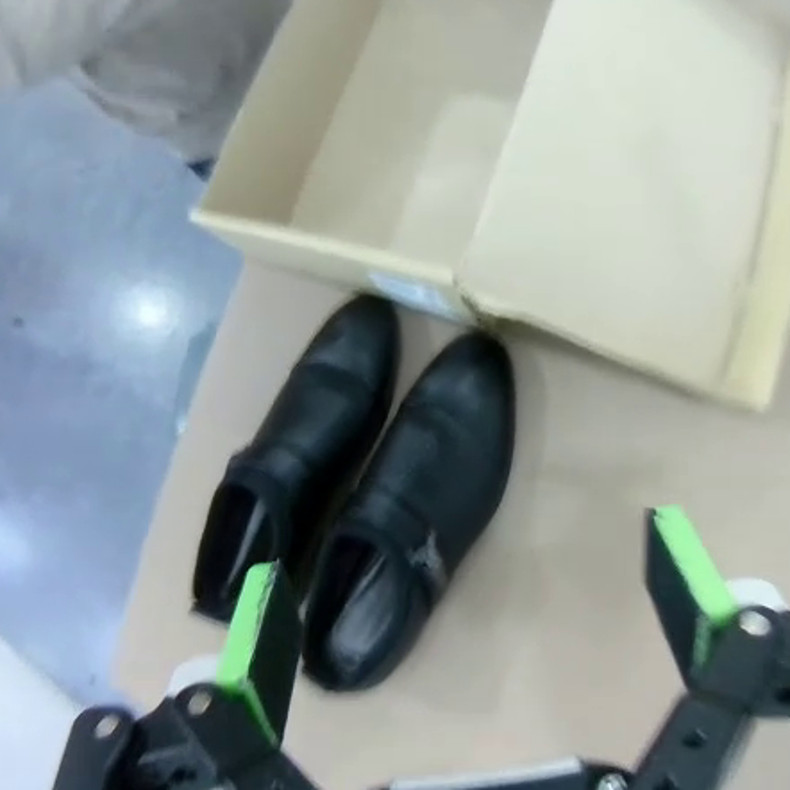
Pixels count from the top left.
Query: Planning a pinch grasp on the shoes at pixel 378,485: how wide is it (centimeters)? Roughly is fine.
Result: 9 cm
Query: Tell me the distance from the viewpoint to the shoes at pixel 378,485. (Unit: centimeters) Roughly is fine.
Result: 41 cm
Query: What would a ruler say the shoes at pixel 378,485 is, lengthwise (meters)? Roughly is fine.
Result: 0.26 m
